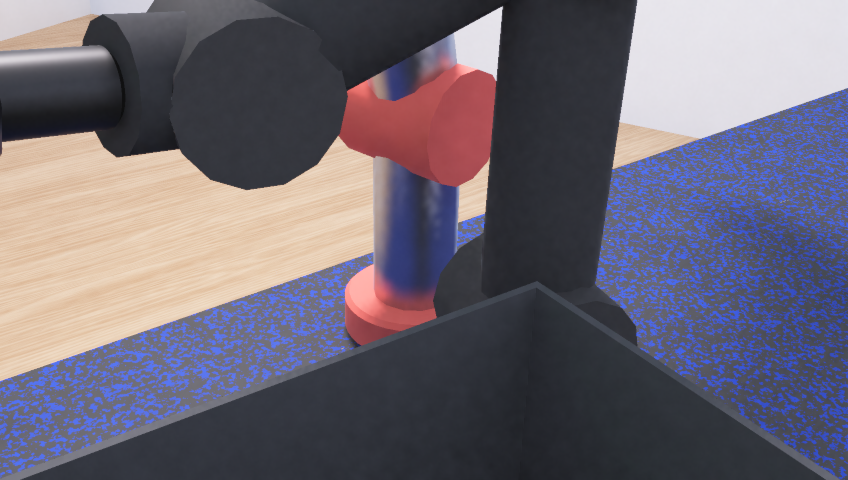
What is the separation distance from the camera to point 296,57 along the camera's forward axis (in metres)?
0.47

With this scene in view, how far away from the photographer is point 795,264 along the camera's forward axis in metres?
0.94

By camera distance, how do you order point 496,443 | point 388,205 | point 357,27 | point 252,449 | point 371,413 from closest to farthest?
1. point 252,449
2. point 371,413
3. point 357,27
4. point 496,443
5. point 388,205

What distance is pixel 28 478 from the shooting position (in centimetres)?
34.4

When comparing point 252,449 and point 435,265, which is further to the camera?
point 435,265

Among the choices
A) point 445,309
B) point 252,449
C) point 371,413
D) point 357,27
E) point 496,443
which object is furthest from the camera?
point 445,309

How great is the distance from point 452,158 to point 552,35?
9.60 inches

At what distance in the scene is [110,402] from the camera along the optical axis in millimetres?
730

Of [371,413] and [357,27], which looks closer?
[371,413]

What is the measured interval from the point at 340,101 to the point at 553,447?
8.08 inches

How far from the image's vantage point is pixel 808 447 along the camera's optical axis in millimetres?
704

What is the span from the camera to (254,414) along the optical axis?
394 millimetres

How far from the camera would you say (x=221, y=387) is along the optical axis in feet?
2.46

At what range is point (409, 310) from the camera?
0.79 m

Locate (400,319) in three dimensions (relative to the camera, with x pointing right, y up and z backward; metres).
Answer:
(-0.019, -0.064, -0.776)

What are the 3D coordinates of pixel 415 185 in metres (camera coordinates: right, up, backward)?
(-0.006, 0.041, -0.735)

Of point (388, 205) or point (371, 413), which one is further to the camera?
point (388, 205)

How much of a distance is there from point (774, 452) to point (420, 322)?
1.400ft

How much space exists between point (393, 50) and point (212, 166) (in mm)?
106

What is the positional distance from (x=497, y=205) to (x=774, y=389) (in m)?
0.35

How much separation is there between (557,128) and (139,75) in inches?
8.15

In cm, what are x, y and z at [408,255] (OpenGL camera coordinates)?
(-1.2, -1.2, -76.4)

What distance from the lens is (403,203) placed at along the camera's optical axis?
2.437 feet
